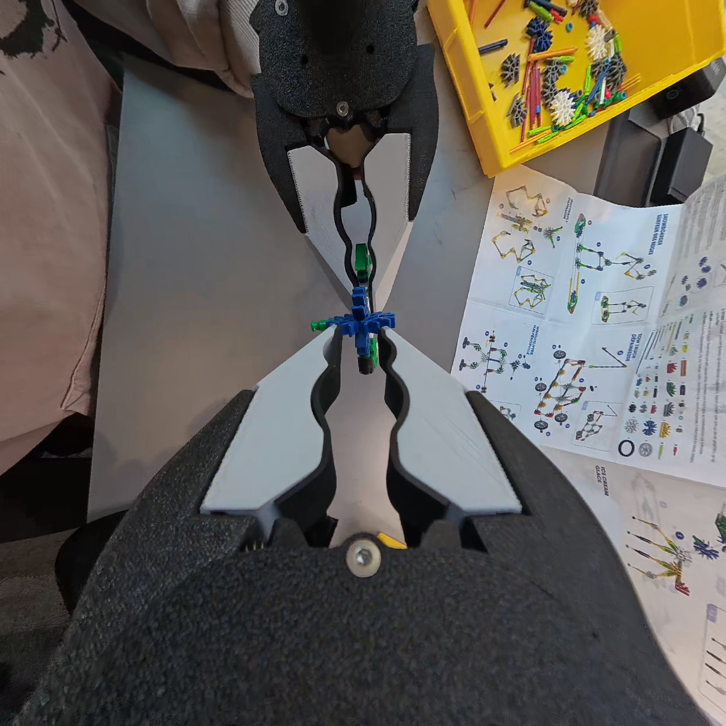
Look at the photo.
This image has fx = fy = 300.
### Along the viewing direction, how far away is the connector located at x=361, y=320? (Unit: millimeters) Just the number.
164

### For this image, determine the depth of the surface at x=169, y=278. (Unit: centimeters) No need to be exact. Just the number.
30

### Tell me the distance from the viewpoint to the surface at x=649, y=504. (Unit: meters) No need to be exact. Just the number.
0.33

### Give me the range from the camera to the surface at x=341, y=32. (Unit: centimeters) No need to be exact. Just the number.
13

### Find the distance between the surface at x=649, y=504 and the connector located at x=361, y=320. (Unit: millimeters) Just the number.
391

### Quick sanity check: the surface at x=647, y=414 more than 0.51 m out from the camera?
No.

